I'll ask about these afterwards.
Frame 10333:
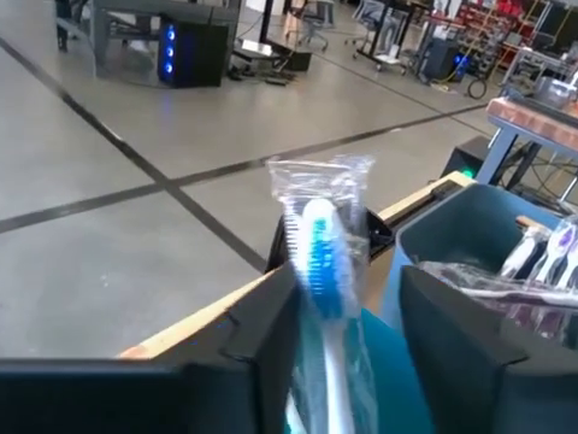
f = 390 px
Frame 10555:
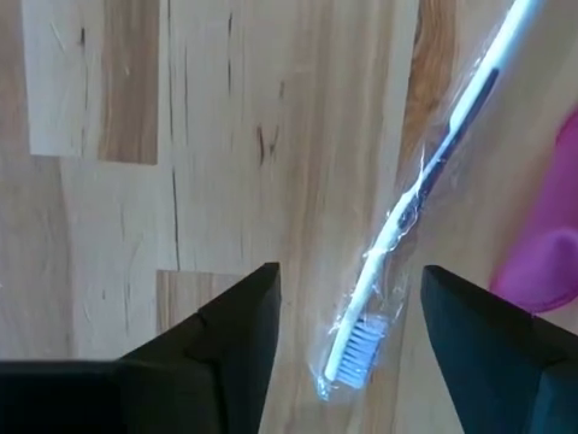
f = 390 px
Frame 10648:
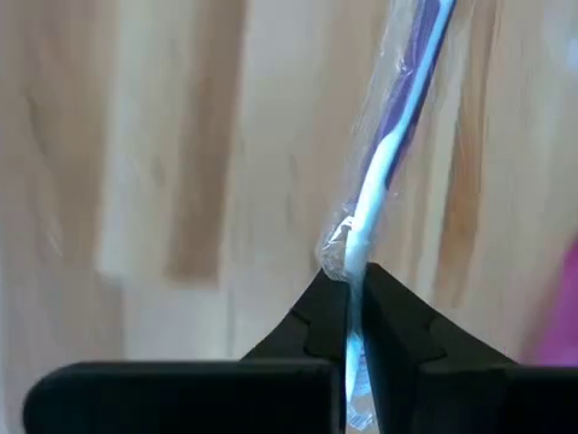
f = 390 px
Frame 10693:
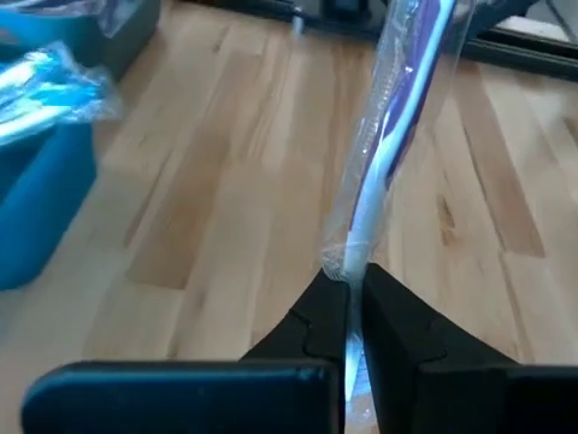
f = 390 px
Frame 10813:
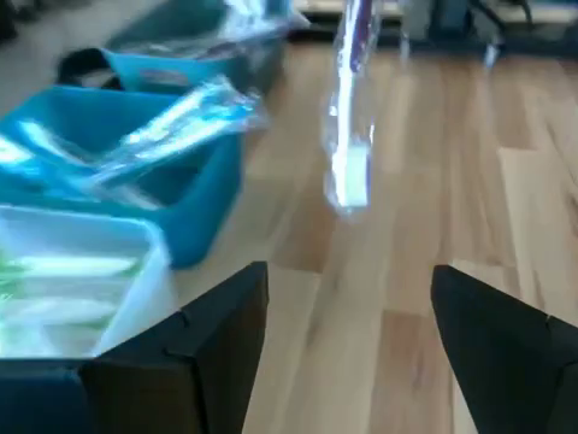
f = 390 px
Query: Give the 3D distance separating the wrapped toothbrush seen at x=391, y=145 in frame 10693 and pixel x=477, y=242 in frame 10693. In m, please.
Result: 0.24
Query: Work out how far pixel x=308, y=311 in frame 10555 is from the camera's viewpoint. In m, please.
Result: 0.15
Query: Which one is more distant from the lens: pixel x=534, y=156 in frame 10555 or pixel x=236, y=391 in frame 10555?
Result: pixel x=534, y=156 in frame 10555
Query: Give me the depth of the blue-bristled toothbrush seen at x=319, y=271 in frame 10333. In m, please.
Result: 0.10
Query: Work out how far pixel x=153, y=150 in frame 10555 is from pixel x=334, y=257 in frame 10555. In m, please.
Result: 0.08
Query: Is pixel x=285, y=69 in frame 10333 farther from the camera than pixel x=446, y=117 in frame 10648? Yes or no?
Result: yes
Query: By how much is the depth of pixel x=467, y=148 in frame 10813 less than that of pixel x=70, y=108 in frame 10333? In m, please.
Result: 1.98
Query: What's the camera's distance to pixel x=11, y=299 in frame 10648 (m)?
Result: 0.14
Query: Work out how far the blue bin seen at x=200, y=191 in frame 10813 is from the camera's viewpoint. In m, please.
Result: 0.25
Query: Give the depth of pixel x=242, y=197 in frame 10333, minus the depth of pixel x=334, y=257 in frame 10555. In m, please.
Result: 1.82
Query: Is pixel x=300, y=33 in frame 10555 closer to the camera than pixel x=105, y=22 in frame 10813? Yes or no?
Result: yes
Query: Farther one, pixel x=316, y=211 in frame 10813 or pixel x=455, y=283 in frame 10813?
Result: pixel x=316, y=211 in frame 10813
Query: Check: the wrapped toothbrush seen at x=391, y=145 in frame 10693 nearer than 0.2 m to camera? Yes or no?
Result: yes
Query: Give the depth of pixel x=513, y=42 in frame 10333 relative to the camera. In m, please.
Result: 5.18
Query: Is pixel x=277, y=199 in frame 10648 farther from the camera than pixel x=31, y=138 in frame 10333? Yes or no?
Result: no
